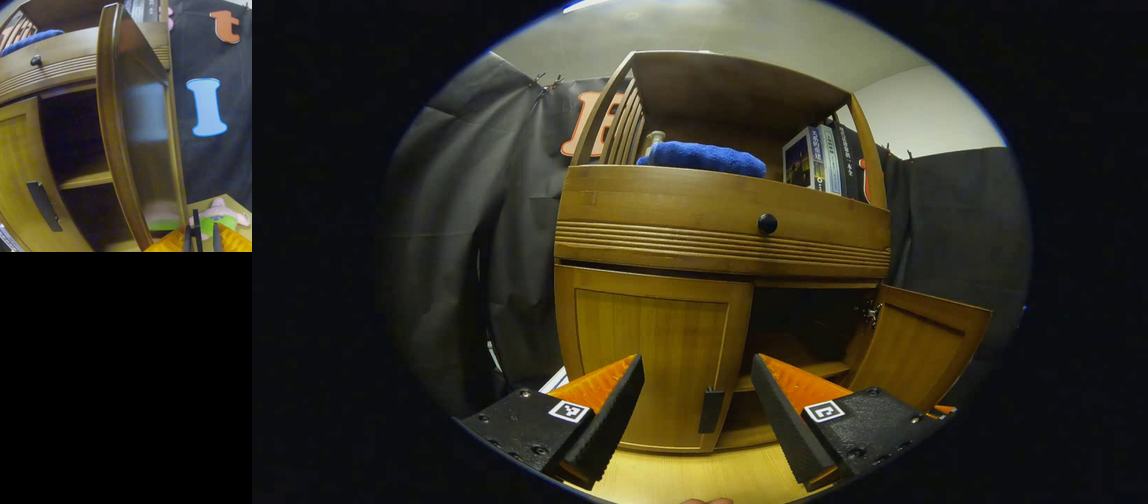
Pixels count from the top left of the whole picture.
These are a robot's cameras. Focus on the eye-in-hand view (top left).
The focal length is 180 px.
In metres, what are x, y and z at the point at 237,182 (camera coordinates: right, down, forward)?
(0.573, 0.337, 0.743)

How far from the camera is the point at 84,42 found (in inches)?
13.32

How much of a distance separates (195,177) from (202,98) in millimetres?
430

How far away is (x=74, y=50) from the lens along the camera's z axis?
1.110 feet

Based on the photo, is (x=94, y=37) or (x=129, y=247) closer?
(x=94, y=37)

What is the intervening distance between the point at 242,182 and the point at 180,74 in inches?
28.03

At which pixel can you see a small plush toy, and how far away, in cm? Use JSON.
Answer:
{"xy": [224, 218], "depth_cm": 42.7}

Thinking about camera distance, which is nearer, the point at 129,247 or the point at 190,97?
the point at 129,247

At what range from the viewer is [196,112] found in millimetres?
742

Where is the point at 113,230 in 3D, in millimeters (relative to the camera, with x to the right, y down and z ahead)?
(-72, 372, 495)

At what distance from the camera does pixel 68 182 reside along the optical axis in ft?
1.232

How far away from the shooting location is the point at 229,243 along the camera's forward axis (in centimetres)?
7.6

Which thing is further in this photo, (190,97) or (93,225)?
(190,97)

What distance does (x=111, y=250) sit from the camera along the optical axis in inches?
15.75

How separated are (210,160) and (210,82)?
0.426 m

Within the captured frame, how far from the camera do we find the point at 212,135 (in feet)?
2.412

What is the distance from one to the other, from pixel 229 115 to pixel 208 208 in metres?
0.524

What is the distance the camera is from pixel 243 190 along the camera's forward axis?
743mm
